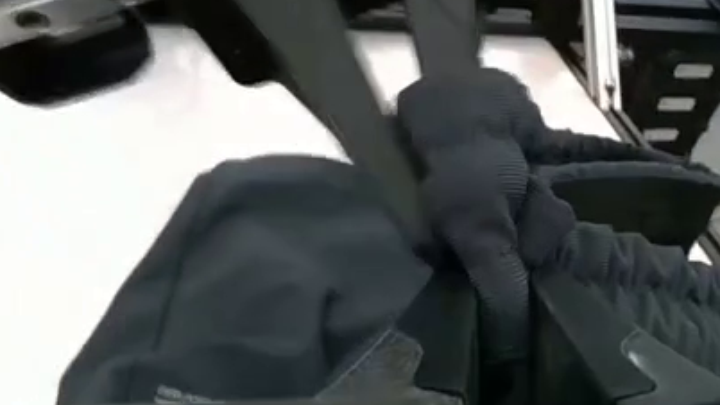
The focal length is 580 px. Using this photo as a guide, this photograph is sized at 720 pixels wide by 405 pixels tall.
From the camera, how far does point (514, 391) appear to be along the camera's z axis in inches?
3.66

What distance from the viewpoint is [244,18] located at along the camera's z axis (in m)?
0.129

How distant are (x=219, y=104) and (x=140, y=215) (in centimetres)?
11.7

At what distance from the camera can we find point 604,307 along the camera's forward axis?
78mm

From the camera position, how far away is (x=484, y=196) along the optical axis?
0.104 meters

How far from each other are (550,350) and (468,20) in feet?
0.259

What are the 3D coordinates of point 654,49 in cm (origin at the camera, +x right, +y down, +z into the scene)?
(30.1, -15.7, 55.2)

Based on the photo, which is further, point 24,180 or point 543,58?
point 543,58

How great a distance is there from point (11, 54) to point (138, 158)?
0.228 metres

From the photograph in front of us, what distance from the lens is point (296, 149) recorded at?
397 millimetres

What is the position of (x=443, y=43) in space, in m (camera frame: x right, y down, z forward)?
(0.019, -0.036, 0.129)

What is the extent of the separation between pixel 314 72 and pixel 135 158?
0.910 feet

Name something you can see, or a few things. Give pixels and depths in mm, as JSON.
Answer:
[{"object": "gathered waistband", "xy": [484, 223], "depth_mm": 101}]

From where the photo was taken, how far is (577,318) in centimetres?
7.6

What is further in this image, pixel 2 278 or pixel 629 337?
pixel 2 278

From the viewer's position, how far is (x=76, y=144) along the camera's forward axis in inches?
14.91

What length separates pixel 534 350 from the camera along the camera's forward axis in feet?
0.301

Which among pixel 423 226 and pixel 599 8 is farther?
pixel 599 8
